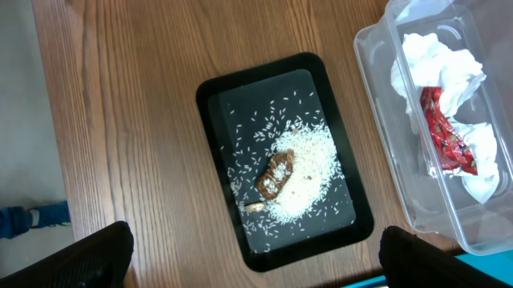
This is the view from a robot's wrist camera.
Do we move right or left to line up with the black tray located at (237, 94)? left
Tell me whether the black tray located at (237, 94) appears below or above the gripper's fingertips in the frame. above
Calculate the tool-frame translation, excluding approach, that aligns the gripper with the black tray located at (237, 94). left: 3.1 cm, down: 3.4 cm
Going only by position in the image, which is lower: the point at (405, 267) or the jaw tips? the point at (405, 267)
